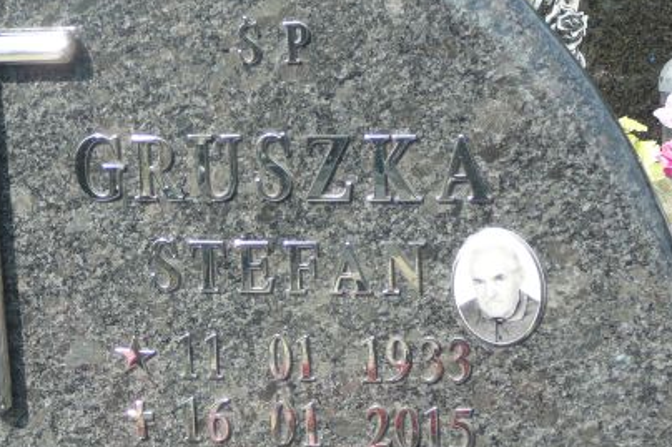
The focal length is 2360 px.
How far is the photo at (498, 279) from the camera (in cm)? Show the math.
Opposite edges: (498, 226), (498, 346)
Physical span ≈ 9.0 cm
Apparent span = 346 − 226 = 120 px
Distance = focal length × physical span ÷ apparent span = 2360 × 9.0 ÷ 120 = 177.0 cm
